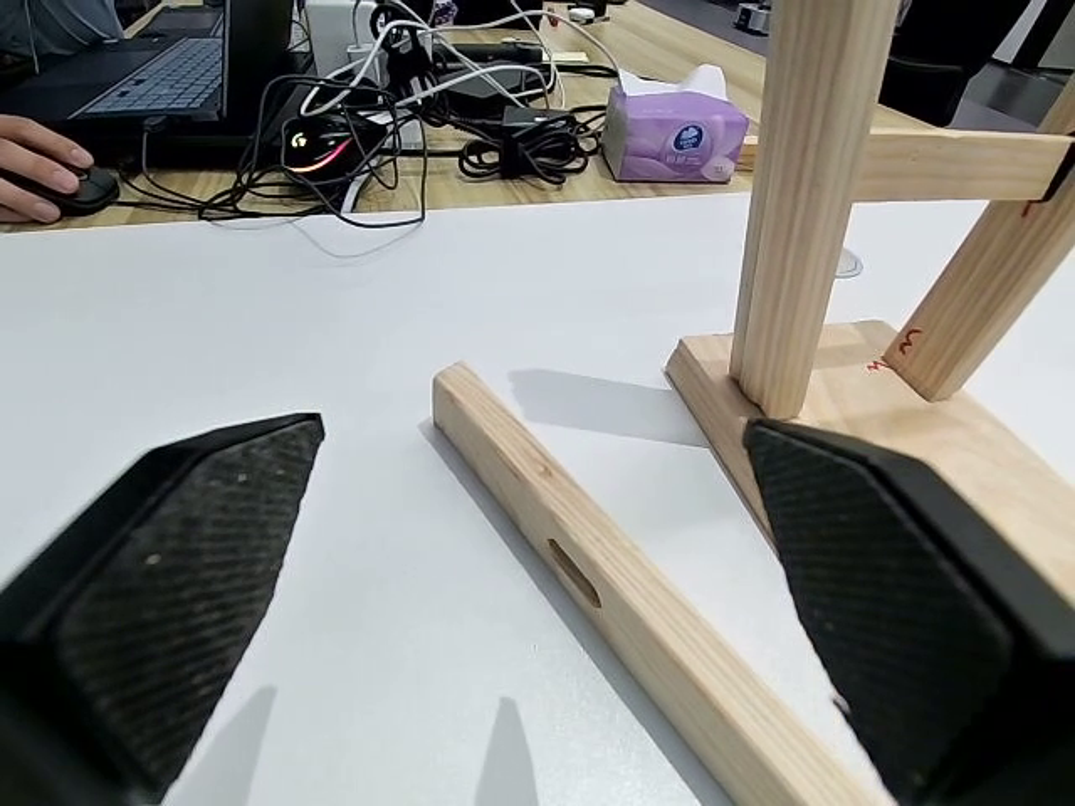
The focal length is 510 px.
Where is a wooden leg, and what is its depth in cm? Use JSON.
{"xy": [830, 42], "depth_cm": 14.9}
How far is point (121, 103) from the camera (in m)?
0.466
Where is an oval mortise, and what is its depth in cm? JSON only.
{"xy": [561, 558], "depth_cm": 20.4}
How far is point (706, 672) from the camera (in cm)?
15.8
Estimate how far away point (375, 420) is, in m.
0.270
